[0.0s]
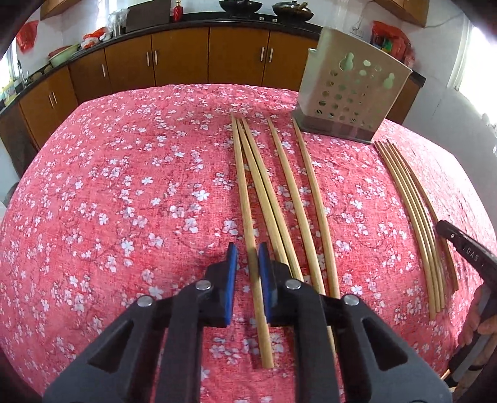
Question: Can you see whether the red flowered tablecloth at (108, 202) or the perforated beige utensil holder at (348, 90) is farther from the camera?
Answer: the perforated beige utensil holder

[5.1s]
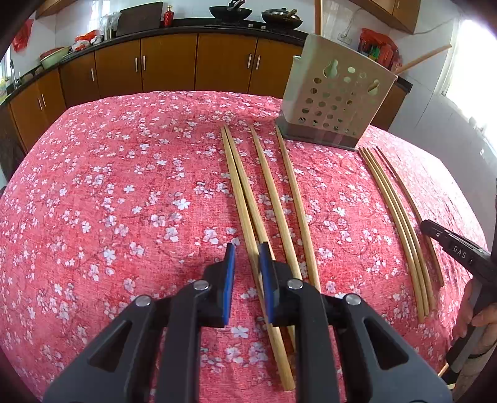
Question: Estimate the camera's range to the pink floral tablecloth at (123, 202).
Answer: approx. 141 millimeters

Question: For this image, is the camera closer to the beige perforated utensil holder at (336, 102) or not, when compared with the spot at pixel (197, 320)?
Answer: no

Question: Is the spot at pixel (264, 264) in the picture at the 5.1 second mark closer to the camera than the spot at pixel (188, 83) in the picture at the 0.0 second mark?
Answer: yes

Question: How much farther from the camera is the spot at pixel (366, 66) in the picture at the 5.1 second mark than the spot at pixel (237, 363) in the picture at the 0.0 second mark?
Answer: 61 millimeters

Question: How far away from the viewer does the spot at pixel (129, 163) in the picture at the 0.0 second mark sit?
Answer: approx. 168 millimeters

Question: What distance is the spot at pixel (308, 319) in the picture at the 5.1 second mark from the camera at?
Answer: approx. 55 millimeters

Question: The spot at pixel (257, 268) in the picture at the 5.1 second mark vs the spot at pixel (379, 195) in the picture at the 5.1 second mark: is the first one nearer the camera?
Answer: yes

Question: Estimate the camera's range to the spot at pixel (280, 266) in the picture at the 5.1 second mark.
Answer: approx. 93 millimeters

